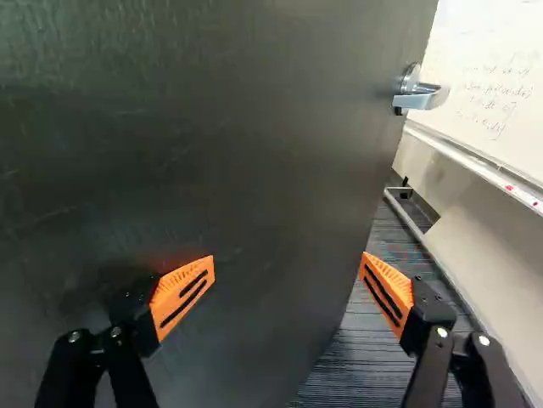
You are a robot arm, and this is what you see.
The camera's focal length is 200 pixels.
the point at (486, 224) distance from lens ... 39.5 inches.
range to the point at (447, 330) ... 4.2 inches.
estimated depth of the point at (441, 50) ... 45.5 inches.
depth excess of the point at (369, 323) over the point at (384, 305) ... 33.7 inches.
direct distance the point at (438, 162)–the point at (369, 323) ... 53.7 inches.
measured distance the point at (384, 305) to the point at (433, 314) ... 1.4 inches.
